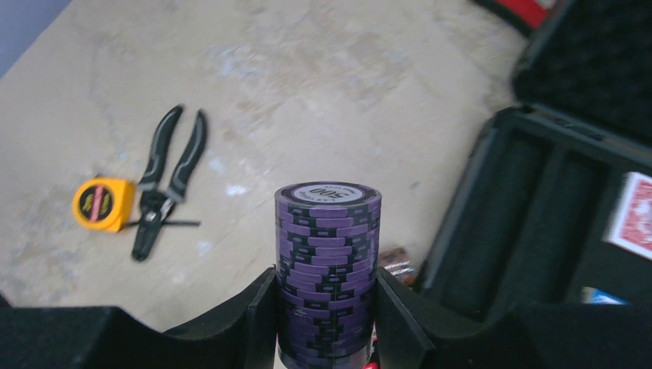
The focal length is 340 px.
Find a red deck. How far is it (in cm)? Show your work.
Position in the image: (632, 215)
Edge pixels: (629, 176), (629, 250)
Size in pixels = 250 - 176 = 74 px
True size ≈ 6.3 cm
Depth = focal length · true size / size in pixels = 340 · 6.3 / 74 = 28.9 cm
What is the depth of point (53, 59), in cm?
40.6
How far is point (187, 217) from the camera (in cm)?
36.4
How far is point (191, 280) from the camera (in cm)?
35.4
